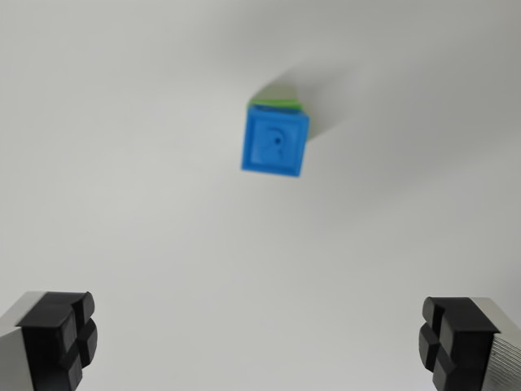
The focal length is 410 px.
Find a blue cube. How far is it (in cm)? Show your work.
Pixel: (275, 138)
Edge pixels: (245, 136), (304, 143)
Size in pixels = sqrt((304 - 245)^2 + (143 - 136)^2) = 59 px
Actual size ≈ 5.1 cm
Depth = focal length * actual size / size in pixels = 410 * 5.1 / 59 = 35.4 cm
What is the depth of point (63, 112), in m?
0.453
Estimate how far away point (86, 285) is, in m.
0.519
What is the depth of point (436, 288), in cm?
51.6
